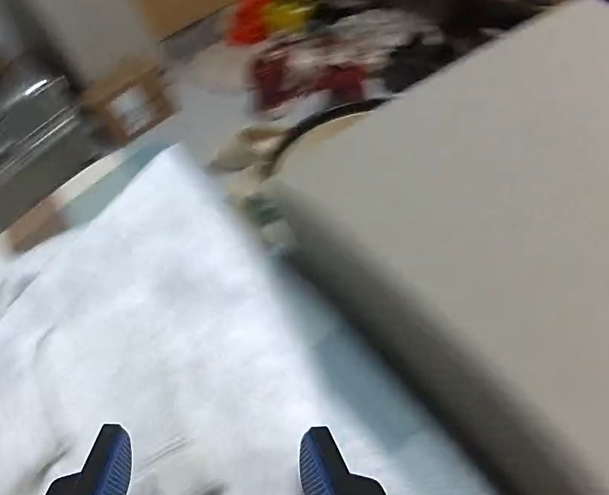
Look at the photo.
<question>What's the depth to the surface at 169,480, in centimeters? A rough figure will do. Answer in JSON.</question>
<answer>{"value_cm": 12}</answer>
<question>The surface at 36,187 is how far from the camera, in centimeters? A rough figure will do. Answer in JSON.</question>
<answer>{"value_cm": 105}</answer>
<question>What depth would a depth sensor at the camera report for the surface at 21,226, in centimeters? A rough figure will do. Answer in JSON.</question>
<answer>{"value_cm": 33}</answer>
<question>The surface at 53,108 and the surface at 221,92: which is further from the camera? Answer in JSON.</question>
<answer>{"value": "surface at 221,92"}</answer>
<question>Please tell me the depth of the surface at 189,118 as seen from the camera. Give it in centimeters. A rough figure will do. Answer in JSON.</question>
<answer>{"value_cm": 119}</answer>
